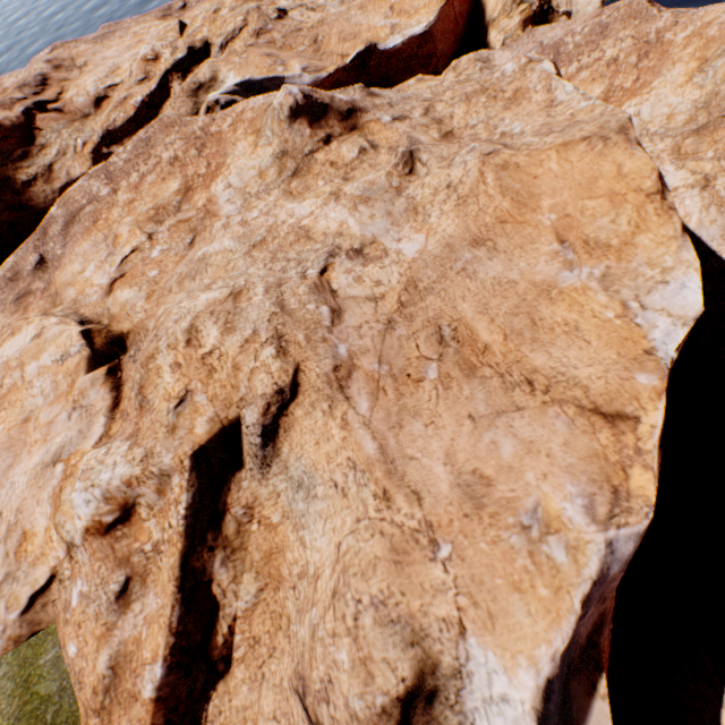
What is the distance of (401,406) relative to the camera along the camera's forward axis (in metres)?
12.8

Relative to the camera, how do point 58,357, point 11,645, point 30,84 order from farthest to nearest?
point 30,84, point 58,357, point 11,645

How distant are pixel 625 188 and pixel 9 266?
110ft

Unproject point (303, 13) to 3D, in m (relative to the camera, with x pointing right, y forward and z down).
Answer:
(-6.08, 37.06, -35.73)

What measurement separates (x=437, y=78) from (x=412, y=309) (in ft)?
75.9

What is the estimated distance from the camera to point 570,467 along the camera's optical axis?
10727mm

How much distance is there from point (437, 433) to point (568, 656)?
6198 mm

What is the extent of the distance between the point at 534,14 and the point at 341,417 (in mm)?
40055

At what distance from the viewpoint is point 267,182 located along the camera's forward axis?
2269 cm

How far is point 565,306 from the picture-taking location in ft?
44.0

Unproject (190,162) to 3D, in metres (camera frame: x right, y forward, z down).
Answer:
(-11.67, 24.64, -13.59)

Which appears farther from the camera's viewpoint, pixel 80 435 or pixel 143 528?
pixel 80 435

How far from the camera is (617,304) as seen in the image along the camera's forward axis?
509 inches

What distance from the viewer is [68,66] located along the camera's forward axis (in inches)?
1598

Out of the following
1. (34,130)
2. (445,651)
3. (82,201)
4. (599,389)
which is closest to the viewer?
(445,651)

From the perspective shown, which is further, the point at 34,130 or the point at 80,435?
the point at 34,130

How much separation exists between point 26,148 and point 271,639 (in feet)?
148

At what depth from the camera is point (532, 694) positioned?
8.03m

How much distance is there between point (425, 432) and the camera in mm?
11938

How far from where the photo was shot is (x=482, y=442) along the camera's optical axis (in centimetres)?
1155

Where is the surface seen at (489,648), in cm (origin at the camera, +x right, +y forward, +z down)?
(301, 855, 675)

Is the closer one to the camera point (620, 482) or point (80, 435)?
point (620, 482)

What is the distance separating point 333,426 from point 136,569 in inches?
326
